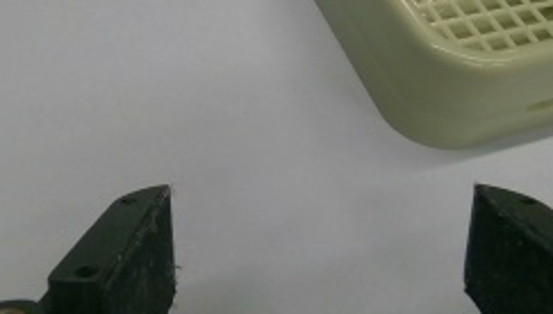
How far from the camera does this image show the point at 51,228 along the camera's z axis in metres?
0.131

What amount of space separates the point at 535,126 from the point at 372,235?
0.070 m

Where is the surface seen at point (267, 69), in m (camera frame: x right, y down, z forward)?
(-0.003, -0.030, 0.171)

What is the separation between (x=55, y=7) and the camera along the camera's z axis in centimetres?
18.3

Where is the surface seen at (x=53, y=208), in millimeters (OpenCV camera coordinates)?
(-62, 14, 134)

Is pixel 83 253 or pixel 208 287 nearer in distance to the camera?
pixel 83 253

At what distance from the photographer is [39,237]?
0.423ft

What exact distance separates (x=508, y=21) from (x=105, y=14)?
0.141 metres

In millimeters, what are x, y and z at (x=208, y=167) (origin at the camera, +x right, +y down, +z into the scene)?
(-20, 3, 146)

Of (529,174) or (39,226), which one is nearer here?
(39,226)

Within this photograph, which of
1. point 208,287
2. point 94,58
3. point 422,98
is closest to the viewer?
point 208,287

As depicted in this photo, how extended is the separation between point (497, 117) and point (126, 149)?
0.364ft

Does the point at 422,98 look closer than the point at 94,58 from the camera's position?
Yes

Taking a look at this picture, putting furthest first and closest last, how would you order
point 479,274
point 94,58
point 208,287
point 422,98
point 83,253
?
point 94,58 → point 422,98 → point 208,287 → point 479,274 → point 83,253

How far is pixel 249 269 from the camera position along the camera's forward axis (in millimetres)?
128

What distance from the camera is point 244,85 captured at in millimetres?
166

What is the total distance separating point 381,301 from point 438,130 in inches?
2.19

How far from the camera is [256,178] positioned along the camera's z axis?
144 mm

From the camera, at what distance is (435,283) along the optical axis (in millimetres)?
128

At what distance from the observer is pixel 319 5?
19.0 centimetres

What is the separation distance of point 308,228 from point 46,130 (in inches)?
3.34

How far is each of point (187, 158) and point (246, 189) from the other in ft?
0.068

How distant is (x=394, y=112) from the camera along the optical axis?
0.155 meters
